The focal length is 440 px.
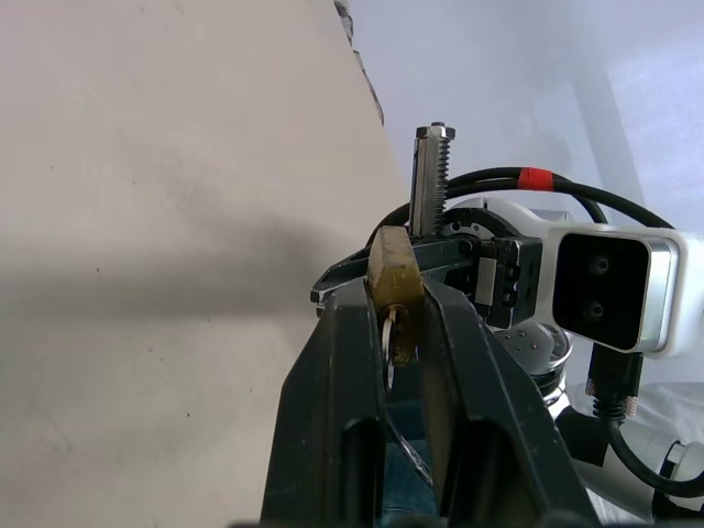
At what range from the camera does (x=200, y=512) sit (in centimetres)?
17.9

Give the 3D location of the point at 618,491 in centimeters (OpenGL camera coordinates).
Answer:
(17.6, -14.9, -28.3)

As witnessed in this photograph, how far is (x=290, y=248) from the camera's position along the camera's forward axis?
11.64 inches

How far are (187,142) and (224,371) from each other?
0.120 meters

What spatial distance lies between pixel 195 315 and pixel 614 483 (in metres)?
0.288

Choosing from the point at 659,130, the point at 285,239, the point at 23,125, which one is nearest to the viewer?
the point at 23,125

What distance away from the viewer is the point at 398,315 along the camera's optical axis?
9.3 centimetres

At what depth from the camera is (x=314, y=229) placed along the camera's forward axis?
0.330 meters

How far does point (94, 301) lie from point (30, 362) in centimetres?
3.0

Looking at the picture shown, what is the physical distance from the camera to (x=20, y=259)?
143 millimetres

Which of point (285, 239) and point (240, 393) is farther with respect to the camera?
point (285, 239)

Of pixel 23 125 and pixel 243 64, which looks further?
pixel 243 64

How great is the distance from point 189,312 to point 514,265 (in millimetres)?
143

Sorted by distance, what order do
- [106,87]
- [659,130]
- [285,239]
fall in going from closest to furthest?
[106,87], [285,239], [659,130]

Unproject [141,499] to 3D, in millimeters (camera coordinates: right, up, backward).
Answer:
(-78, -87, -158)

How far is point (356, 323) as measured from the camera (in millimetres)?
77

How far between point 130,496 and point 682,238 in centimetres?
21.2

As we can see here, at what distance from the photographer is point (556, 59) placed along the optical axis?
0.667m

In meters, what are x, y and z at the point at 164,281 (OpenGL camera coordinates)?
(-0.083, -0.007, -0.193)

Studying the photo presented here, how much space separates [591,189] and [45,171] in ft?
0.726

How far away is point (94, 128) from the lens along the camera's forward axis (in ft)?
0.584

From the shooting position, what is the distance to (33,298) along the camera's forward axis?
144 mm

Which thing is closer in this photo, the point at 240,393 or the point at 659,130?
the point at 240,393
